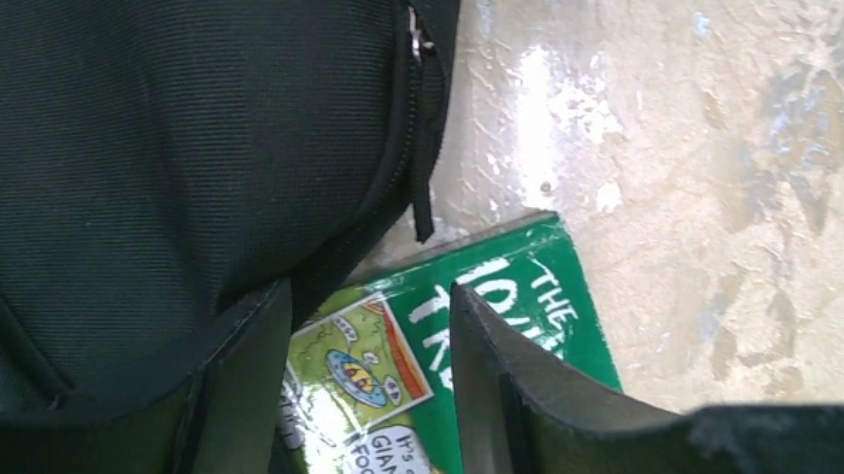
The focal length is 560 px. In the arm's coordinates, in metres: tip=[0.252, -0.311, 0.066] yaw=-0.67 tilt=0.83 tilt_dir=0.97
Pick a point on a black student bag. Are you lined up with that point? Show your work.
Black student bag: at (196, 51)
Spot straight below the gripper: (378, 279)
Offset right in the image ≈ -0.041 m
Offset up in the image ≈ 0.061 m
Image right, in the arm's axes = (cos(yaw), sin(yaw)) = (cos(-0.67), sin(-0.67)) = (0.784, -0.621)
Image up, in the arm's axes = (-sin(yaw), cos(yaw)) = (0.621, 0.784)
Move = offset right × image right + offset up × image up = -0.041 × (0.784, -0.621) + 0.061 × (0.621, 0.784) = (0.006, 0.073) m
New position = tip + move = (0.252, -0.311) + (0.006, 0.073) = (0.258, -0.238) m
Distance to move = √(0.006² + 0.073²) = 0.073 m
Lined up (within 0.02 m)? 0.073 ≥ 0.02, so no
